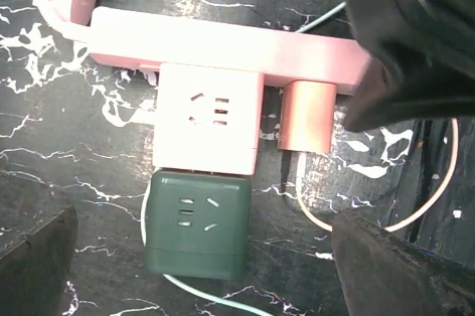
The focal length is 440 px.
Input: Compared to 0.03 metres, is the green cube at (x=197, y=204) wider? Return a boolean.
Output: true
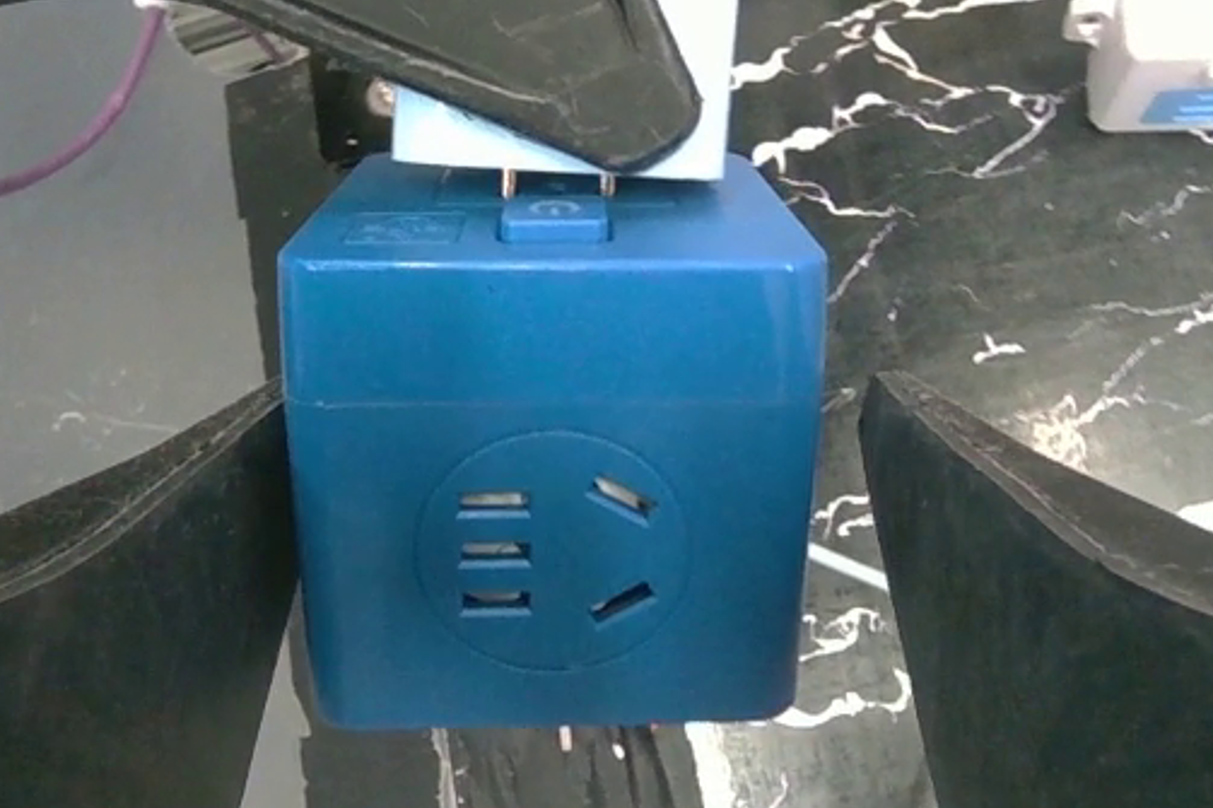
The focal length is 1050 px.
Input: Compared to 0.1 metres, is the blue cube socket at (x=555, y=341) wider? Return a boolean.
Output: false
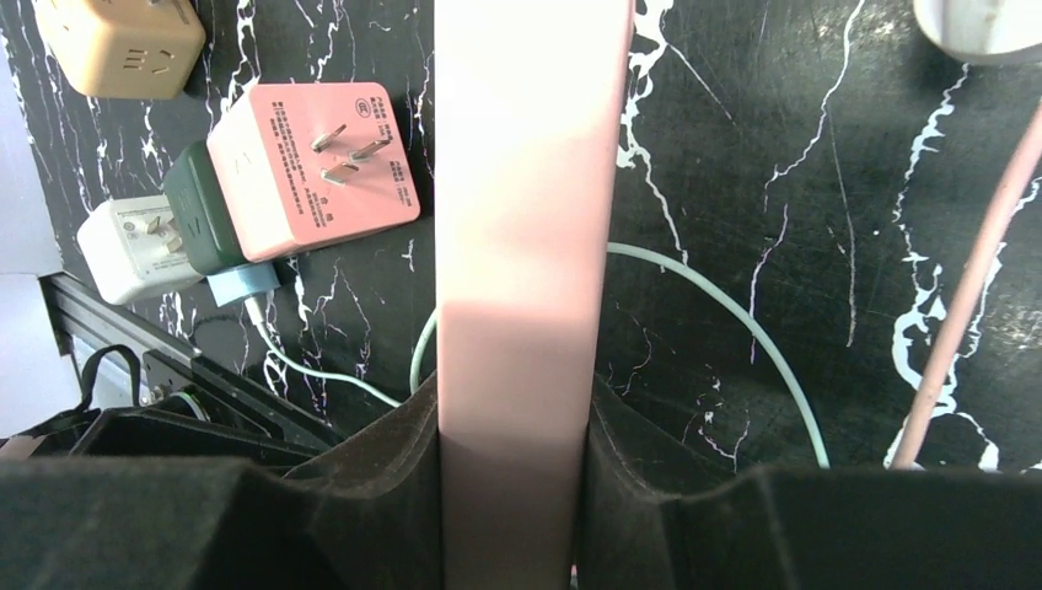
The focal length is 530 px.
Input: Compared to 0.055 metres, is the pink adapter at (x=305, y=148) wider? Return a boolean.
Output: true
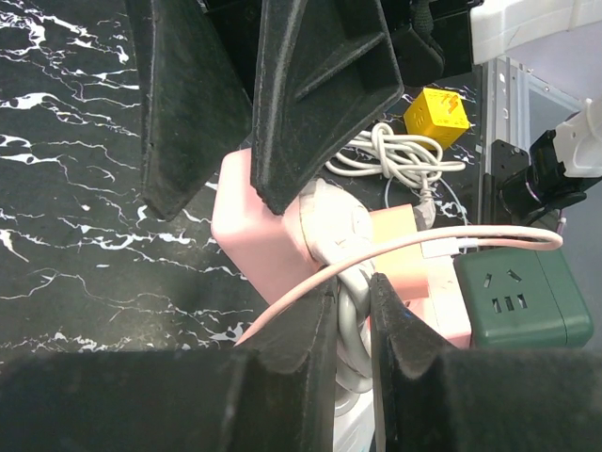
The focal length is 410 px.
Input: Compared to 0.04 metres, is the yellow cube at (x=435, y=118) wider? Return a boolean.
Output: true
